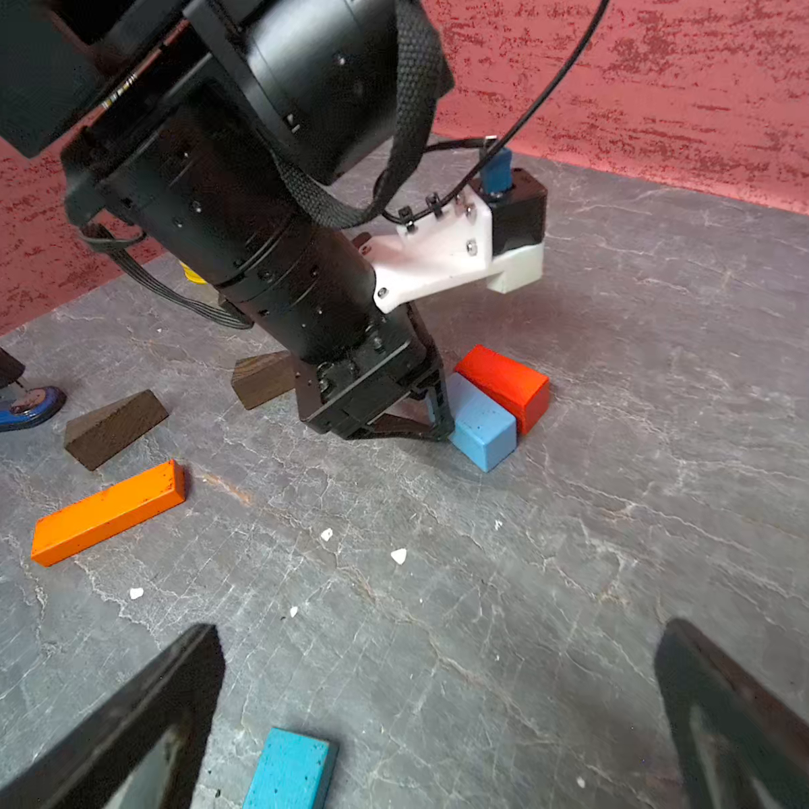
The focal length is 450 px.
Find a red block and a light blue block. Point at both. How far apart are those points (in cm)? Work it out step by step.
Red block: at (509, 383), depth ≈ 29.8 cm
Light blue block: at (482, 436), depth ≈ 27.7 cm
Difference across the image ≈ 3.7 cm
Depth difference = 29.8 - 27.7 = 2.1 cm
Straight-line distance = sqrt(difference across the image^2 + depth difference^2) = sqrt(3.7^2 + 2.1^2) = 4.3 cm
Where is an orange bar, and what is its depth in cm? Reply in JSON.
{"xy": [73, 529], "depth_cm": 29.0}
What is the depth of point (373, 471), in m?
0.304
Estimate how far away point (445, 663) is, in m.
0.222
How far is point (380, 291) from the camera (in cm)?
21.4
